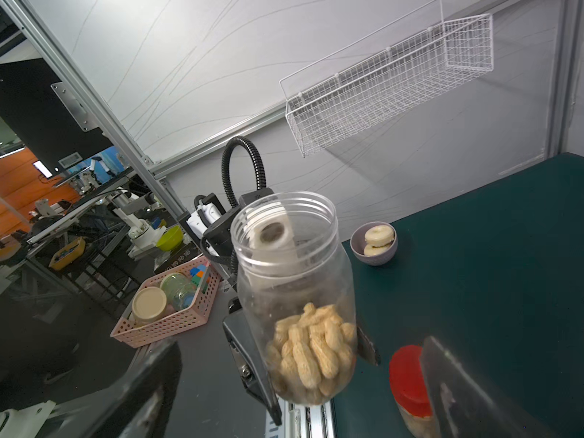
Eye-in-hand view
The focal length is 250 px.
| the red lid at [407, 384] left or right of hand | right |
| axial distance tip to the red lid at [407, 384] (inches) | 4.9 |
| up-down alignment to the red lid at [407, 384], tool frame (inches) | 9.0 down |
